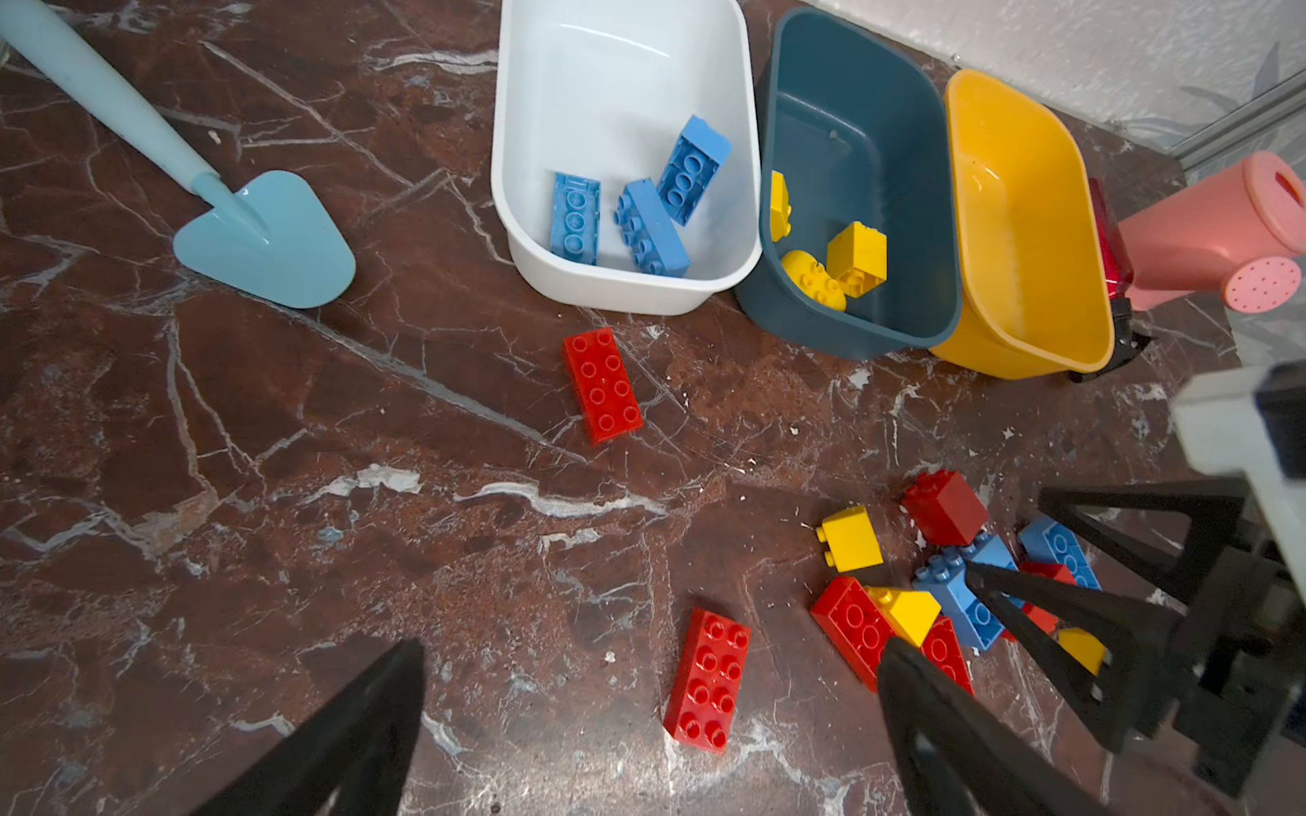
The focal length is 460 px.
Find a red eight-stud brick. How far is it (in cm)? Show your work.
Pixel: (706, 682)
Edge pixels: (676, 672), (739, 689)
Size in pixels = √((739 − 676)² + (689 − 672)²) = 65 px
Real size ≈ 3.7 cm
Distance from the camera = focal length × real size / size in pixels = 460 × 3.7 / 65 = 26.2 cm
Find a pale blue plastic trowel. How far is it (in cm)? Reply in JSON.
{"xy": [269, 240], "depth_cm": 25.8}
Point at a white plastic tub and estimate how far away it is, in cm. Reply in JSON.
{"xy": [614, 70], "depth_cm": 35.9}
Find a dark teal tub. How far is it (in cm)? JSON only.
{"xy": [847, 106], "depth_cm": 40.5}
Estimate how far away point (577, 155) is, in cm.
33.3
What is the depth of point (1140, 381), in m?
0.477
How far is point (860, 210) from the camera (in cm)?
40.5
